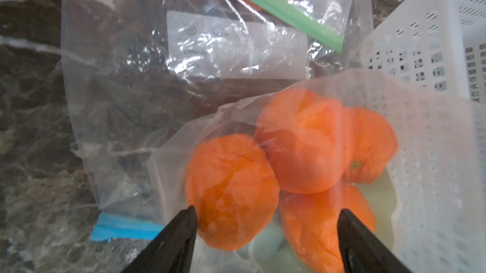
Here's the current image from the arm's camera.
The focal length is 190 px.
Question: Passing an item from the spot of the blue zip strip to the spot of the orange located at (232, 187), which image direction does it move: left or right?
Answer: Right.

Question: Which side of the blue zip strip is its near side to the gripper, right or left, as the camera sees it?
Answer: Right.

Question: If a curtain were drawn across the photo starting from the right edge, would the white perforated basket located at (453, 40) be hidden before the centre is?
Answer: Yes.

